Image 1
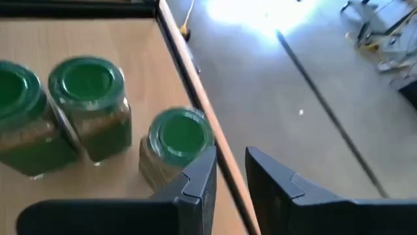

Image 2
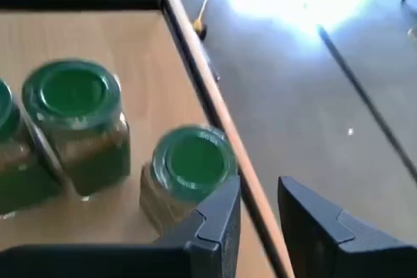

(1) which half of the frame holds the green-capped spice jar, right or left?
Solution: left
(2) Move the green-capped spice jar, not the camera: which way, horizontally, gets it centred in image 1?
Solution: right
